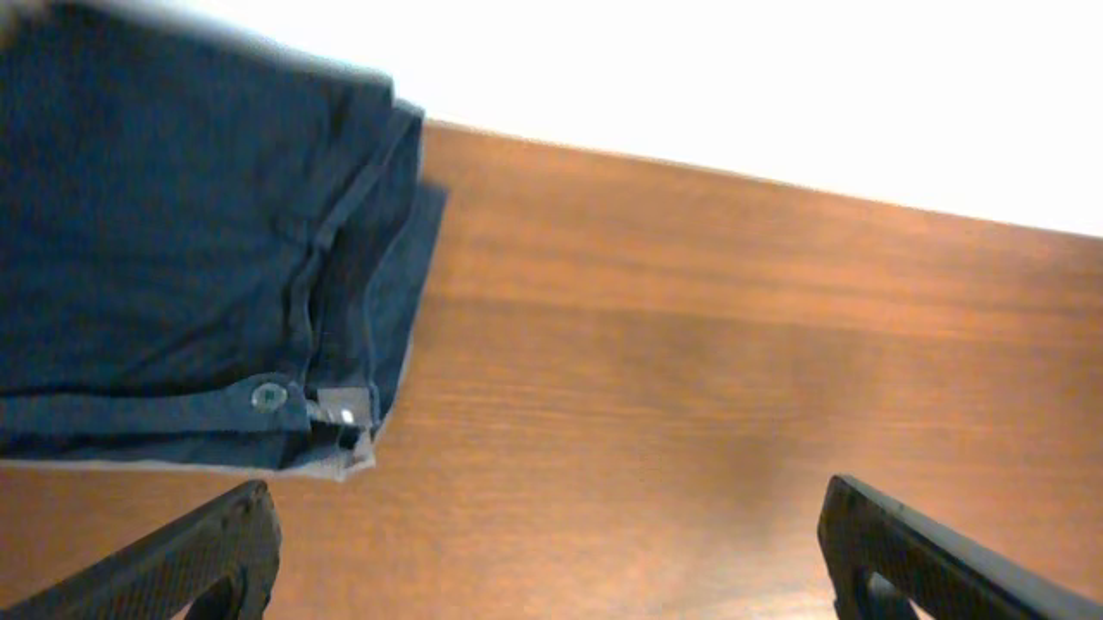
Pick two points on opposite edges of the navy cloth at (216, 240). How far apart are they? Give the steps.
True size ≈ 25.2 cm
Edge pixels: (205, 464), (226, 51)
Size in pixels = sqrt((226 - 205)^2 + (464 - 51)^2) = 414 px
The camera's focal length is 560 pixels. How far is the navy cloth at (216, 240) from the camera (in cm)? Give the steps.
Depth = focal length * true size / size in pixels = 560 * 25.2 / 414 = 34.1 cm
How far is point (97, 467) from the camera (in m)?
0.336
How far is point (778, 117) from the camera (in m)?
0.458
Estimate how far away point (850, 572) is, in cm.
8.7
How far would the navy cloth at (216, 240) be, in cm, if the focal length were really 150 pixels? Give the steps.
Depth = focal length * true size / size in pixels = 150 * 25.2 / 414 = 9.1 cm
